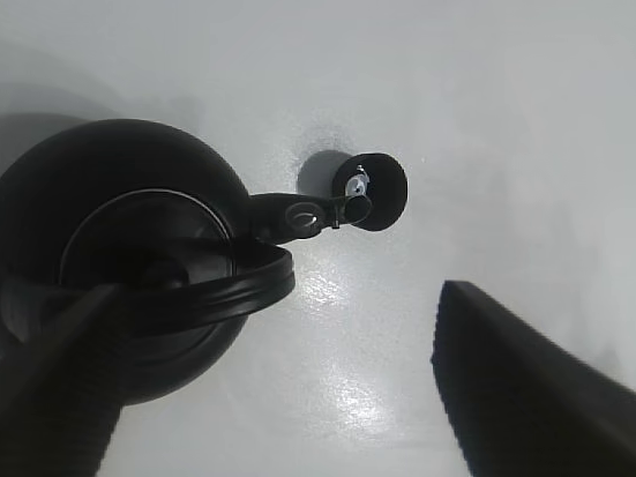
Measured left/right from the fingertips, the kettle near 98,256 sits 68 millimeters to the left.
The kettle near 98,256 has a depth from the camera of 218 millimeters.
